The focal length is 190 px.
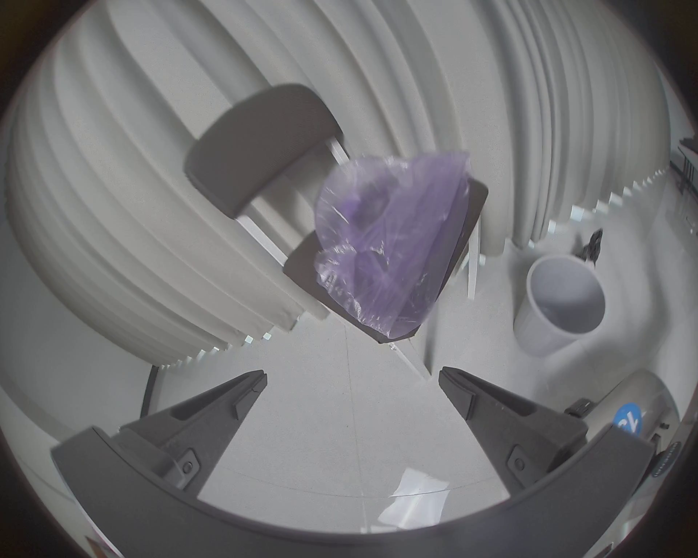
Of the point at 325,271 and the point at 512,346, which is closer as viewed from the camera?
the point at 325,271

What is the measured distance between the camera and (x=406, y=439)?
447mm

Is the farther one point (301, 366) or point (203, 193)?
point (301, 366)

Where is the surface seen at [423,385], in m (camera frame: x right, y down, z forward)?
(0.237, 0.340, 0.528)

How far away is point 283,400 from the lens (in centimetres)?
70.8

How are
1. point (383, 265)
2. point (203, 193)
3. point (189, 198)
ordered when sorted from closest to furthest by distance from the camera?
point (383, 265), point (203, 193), point (189, 198)

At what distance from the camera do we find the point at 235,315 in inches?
31.26

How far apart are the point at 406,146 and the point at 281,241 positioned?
0.498m

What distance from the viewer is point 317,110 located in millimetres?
387

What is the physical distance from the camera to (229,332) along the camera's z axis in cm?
90.8

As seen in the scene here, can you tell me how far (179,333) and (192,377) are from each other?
511mm

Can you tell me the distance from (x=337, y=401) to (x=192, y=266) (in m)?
0.719

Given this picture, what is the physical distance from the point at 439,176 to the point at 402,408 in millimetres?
641

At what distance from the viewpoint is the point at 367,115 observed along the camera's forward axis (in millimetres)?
376

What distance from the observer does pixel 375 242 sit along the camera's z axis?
0.892 feet

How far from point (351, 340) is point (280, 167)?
651 mm

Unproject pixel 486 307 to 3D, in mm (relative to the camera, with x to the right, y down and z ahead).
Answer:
(478, 99, 563)

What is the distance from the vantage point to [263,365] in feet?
2.866

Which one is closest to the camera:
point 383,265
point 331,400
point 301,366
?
point 383,265

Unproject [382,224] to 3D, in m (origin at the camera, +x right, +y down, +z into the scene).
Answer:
(0.054, -0.087, 0.290)

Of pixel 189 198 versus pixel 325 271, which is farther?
pixel 189 198

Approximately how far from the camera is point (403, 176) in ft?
1.125

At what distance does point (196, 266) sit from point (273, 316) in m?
0.405
